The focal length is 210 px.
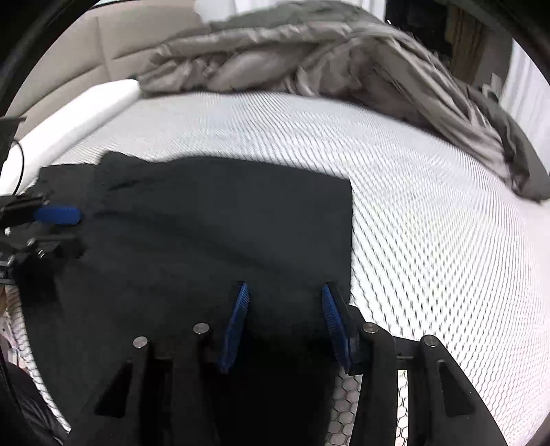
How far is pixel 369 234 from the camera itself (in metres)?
0.18

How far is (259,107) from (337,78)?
0.29m

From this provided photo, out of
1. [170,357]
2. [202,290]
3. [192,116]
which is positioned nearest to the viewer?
[170,357]

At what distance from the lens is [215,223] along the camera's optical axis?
17.8 cm

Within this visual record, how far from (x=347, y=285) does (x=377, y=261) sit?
0.127 feet

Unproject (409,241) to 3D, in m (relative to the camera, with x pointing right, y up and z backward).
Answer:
(0.122, -0.007, -0.180)

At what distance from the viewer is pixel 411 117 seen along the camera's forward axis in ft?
1.60

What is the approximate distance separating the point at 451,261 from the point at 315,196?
0.16 m

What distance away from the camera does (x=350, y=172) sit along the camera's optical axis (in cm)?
25.1

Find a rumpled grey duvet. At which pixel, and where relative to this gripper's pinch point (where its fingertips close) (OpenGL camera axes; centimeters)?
(309,51), offset (7.9, 56.7, -31.7)

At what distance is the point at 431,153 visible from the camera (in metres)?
0.33

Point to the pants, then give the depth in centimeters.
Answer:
[206,223], 17.8 centimeters

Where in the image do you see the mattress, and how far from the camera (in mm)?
[413,206], 215 mm

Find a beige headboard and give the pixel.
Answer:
(103, 51)

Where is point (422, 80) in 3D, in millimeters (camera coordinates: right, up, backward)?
(369, 406, -355)

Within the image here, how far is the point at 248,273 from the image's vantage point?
0.503ft

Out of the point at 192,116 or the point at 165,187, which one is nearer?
the point at 165,187

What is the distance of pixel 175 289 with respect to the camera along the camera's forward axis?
5.48 inches

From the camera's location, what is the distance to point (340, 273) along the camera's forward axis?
155mm

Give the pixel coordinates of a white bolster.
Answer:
(86, 113)

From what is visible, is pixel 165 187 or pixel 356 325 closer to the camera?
pixel 356 325

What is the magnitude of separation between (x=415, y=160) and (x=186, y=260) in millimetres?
366
